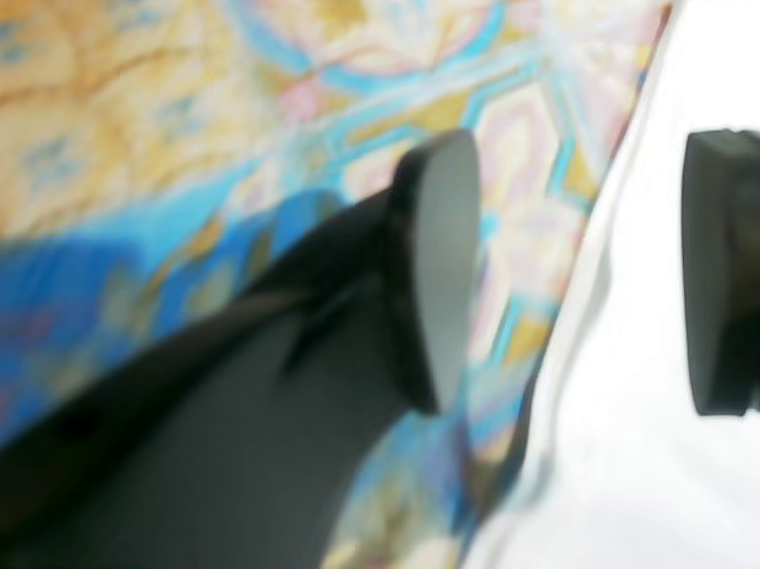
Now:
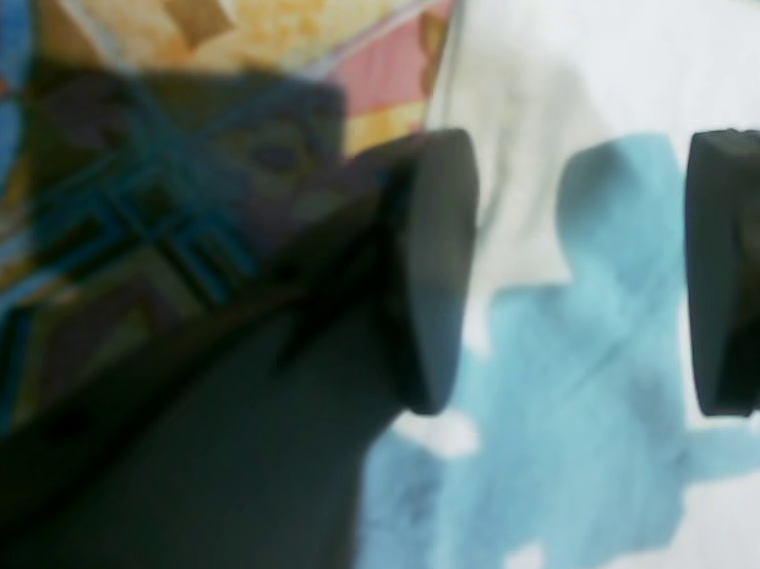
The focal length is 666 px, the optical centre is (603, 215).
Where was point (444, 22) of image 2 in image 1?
[675, 8]
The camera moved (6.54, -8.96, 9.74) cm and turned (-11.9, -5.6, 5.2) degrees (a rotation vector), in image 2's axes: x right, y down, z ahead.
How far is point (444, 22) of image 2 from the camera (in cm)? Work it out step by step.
In image 1: (675, 8)
Lens distortion: small
With the camera's turn undone = (675, 8) rotated by (11.9, 5.6, -5.2) degrees = (724, -171)
Parallax in x = 724 - 444 = 280 px
Pixels from centre = 724 - 603 = 121 px
Depth = (focal length · move right - pixels from centre · move ahead) / parallax = (666 · 6.54 - 121 · 9.74) / 280 = (4355.64 - 1178.54) / 280 = 3177.1 / 280 = 11.3 cm
